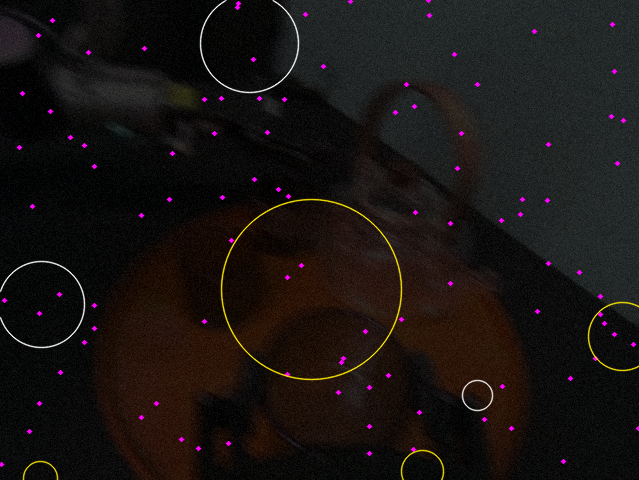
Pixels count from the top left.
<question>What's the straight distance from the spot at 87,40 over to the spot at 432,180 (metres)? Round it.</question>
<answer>Around 0.45 meters</answer>
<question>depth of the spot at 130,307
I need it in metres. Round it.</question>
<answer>Around 0.33 meters</answer>
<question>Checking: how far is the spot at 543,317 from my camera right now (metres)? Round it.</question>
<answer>Around 0.37 meters</answer>
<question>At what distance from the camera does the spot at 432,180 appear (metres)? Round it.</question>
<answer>Around 0.58 meters</answer>
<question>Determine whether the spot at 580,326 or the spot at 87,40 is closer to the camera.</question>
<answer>The spot at 87,40</answer>
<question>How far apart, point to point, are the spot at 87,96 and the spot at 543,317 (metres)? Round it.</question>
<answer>Around 0.45 meters</answer>
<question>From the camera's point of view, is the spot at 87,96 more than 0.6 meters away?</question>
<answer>Nope</answer>
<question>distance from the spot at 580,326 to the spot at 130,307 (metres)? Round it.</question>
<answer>Around 0.41 meters</answer>
